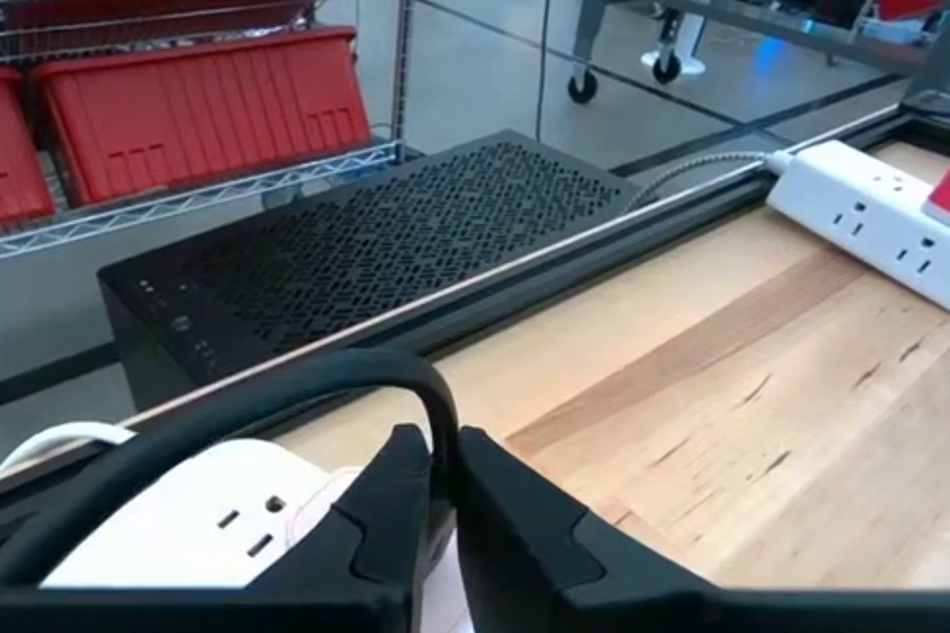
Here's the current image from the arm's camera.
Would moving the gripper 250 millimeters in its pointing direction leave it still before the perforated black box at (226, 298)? yep
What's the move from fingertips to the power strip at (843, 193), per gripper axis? right by 221 millimeters, up by 25 millimeters, forward by 228 millimeters
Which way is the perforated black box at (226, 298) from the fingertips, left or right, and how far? left by 137 millimeters
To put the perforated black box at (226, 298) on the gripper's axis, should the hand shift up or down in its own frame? down
